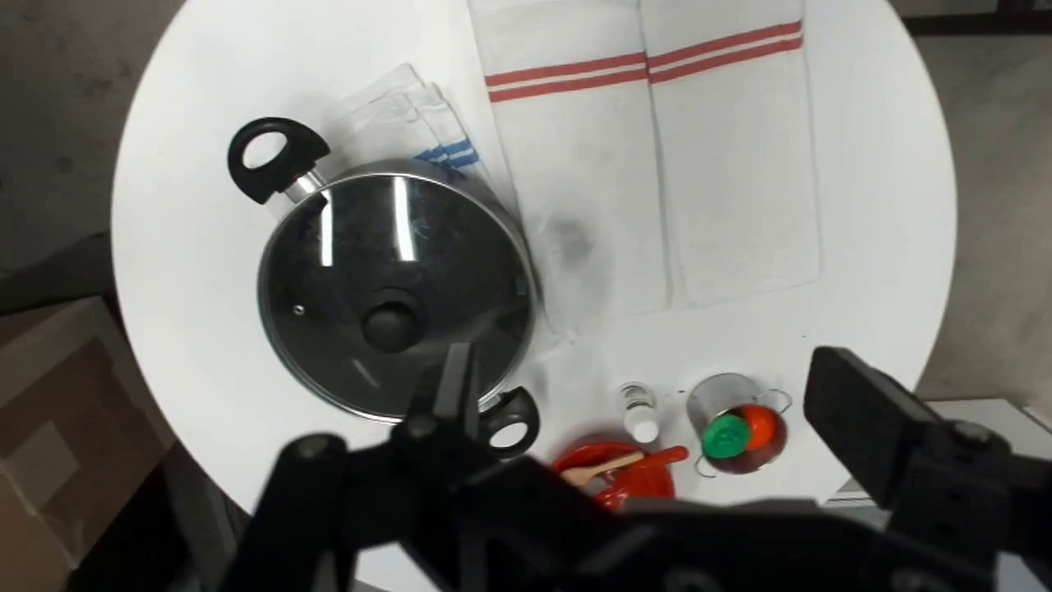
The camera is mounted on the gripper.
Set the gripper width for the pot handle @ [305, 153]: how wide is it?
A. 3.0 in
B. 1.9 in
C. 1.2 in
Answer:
A
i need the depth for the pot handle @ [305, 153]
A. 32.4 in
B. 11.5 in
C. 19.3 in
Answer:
C
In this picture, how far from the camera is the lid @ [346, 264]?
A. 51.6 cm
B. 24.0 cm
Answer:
A
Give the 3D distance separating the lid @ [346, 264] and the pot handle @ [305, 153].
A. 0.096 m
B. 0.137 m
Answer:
A
